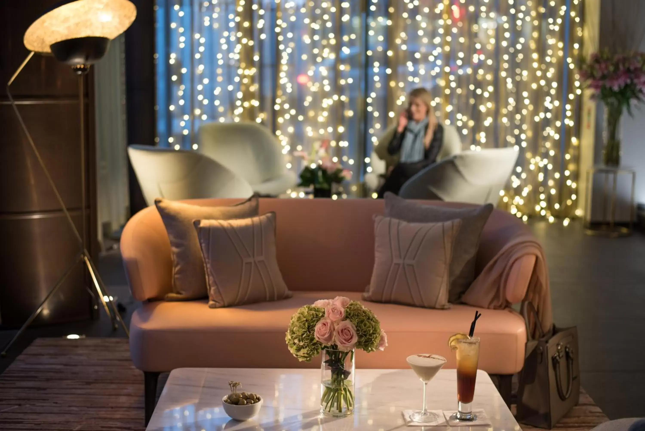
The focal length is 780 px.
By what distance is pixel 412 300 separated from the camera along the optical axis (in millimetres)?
3086

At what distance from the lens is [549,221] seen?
311 inches

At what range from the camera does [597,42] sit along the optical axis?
752 centimetres

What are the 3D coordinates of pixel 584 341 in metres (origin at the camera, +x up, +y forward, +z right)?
(-0.65, 4.04, 1.36)

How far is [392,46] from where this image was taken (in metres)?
7.90

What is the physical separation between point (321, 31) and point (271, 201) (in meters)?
4.67

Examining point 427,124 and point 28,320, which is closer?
point 28,320

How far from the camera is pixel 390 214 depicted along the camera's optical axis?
11.0 feet

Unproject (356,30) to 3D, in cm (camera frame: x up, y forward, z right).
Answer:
(187, 790, 35)

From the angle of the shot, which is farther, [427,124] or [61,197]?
[427,124]

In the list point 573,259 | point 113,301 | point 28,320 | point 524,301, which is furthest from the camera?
point 573,259

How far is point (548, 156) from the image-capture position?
8023 millimetres

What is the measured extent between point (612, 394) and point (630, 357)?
0.57 metres

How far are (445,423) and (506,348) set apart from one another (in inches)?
32.9

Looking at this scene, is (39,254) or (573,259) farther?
(573,259)

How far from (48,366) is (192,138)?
4.65m

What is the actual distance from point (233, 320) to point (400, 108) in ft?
17.6

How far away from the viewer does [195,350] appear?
113 inches

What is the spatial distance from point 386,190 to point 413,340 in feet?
10.7

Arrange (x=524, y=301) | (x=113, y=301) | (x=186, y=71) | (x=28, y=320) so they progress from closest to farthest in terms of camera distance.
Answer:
(x=524, y=301)
(x=28, y=320)
(x=113, y=301)
(x=186, y=71)

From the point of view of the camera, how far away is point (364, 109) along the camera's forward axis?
7.98m

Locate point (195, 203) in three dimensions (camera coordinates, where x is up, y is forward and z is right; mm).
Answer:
(54, 3537, -574)

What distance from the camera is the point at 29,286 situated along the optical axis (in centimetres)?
411
